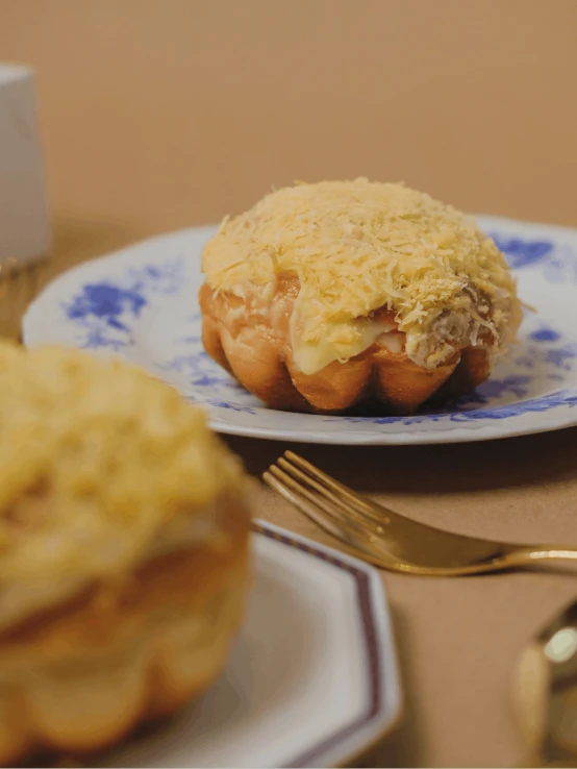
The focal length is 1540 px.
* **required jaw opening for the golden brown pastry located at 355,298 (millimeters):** 85
